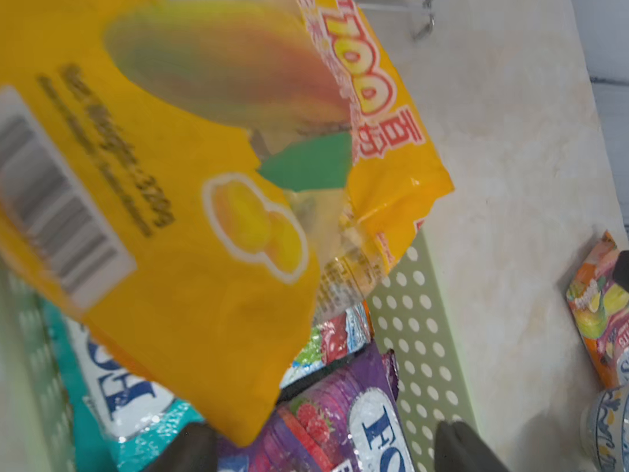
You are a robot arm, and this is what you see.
How far does the basket at (407, 305) sit from the gripper fingertips? No need to be exact. Answer in a sentence.
Measured from the fingertips, the basket at (407, 305) is 154 mm away.
How far does the yellow bag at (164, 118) sit from the gripper fingertips? No need to be exact. Answer in a sentence.
Measured from the fingertips, the yellow bag is 83 mm away.
